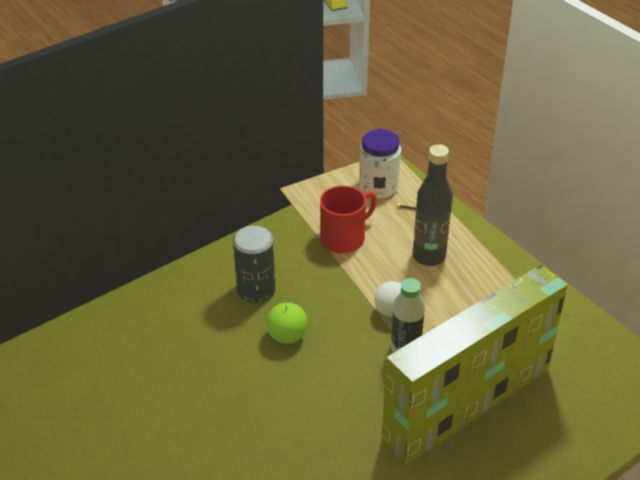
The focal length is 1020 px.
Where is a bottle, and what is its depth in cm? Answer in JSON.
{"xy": [407, 315], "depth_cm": 156.1}
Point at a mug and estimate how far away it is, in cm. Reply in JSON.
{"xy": [344, 227], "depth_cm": 176.2}
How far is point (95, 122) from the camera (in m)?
1.857
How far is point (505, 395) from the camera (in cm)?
155.9
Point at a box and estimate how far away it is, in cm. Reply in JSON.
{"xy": [470, 363], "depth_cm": 142.4}
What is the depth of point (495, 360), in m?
1.469
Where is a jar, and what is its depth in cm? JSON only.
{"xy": [380, 163], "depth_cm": 185.1}
